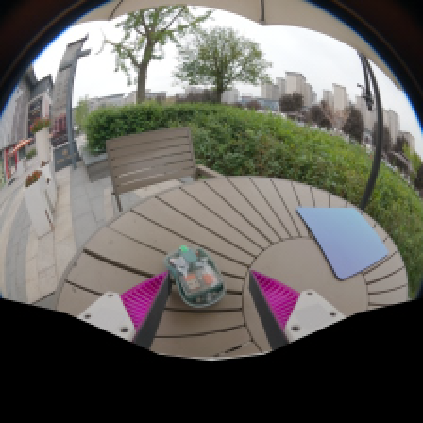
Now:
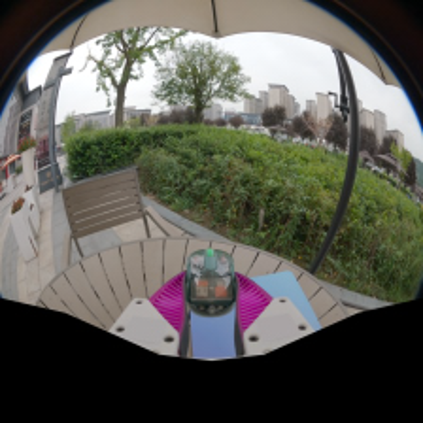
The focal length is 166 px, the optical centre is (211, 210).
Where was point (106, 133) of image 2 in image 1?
[131, 108]
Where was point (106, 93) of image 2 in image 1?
[126, 73]
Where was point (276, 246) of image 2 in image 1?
hidden
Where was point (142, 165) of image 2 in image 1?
hidden
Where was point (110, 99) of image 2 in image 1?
[130, 78]
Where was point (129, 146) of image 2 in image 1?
[154, 121]
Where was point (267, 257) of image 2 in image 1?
[336, 198]
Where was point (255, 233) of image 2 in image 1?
hidden
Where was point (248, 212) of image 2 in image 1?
hidden
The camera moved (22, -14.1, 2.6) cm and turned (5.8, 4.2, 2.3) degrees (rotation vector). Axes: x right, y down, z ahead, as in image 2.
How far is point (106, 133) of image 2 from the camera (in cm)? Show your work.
Match in image 1: (131, 108)
Lens distortion: too large to triangulate
Depth by eye ~ 239.4 cm
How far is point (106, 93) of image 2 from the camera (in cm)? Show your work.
Match in image 1: (126, 73)
Lens distortion: too large to triangulate
Depth by eye ~ 329.1 cm
